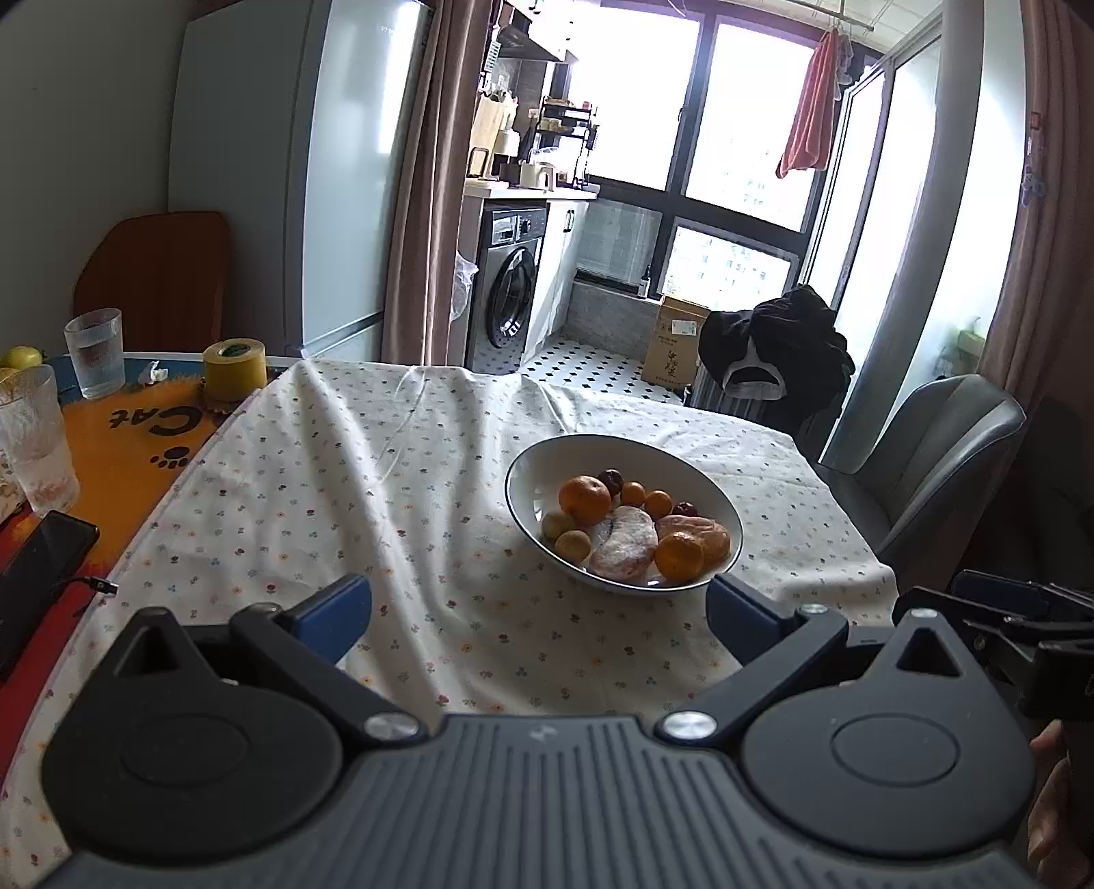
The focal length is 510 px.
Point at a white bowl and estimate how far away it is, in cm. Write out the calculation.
Location: (537, 473)
Edge pixels: (506, 477), (738, 555)
Apparent size = √((738 - 506)² + (555 - 477)²) = 245 px
Real size ≈ 20.7 cm
Distance = focal length · real size / apparent size = 510 · 20.7 / 245 = 43.1 cm
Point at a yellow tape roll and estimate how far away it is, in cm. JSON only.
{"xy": [233, 365], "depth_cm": 50.6}
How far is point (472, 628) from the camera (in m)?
0.336
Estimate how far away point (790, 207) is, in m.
2.376
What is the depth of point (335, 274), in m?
1.063
